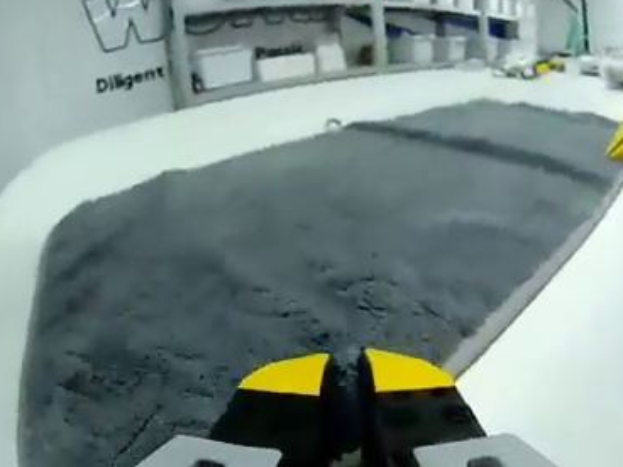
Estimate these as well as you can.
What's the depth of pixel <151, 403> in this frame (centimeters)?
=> around 11.4 centimeters
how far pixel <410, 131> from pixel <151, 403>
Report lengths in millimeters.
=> around 377 millimeters
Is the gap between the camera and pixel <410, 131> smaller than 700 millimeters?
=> yes
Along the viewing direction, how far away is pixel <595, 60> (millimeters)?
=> around 1146 millimeters
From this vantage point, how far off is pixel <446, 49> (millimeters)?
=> around 3050 millimeters
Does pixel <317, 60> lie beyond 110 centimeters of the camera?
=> yes
